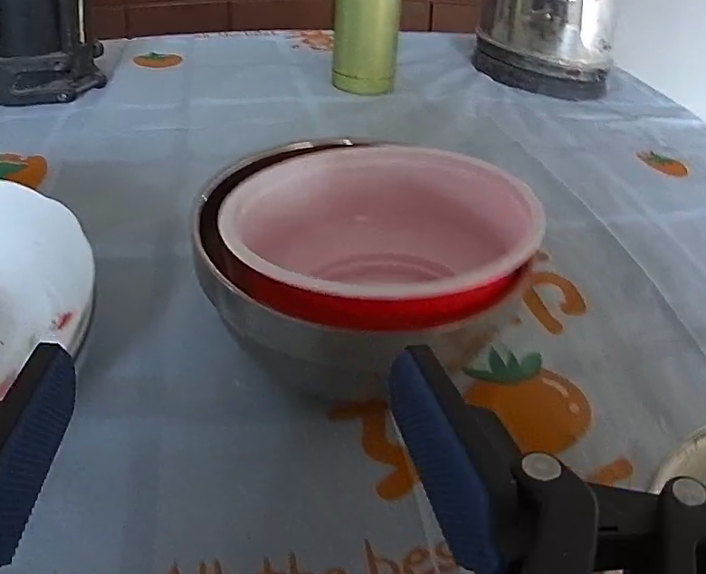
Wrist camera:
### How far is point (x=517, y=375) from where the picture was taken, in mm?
228 mm

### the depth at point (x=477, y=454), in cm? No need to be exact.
9 cm

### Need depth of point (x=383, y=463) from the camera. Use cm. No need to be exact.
19 cm

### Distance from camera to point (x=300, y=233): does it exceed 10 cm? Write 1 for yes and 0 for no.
1

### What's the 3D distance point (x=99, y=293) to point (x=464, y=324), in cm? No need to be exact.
17 cm

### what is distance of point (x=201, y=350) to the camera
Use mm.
224 mm

